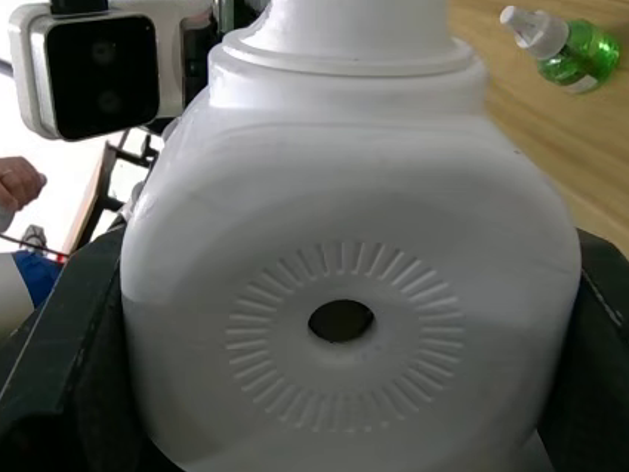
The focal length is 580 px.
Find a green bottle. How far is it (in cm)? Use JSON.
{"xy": [574, 52], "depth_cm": 38.8}
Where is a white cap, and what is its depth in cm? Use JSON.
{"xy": [540, 31], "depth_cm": 38.3}
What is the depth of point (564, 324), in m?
0.072
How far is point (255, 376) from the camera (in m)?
0.075
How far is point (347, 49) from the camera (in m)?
0.068
